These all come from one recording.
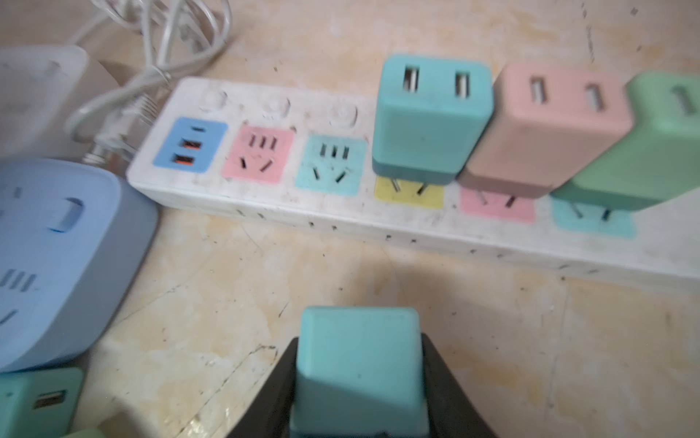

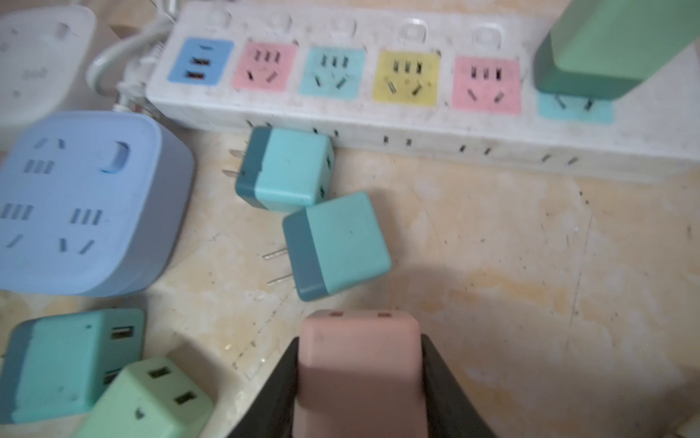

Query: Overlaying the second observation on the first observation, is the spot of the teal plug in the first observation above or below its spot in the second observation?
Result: above
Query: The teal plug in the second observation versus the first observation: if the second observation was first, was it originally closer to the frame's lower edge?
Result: yes
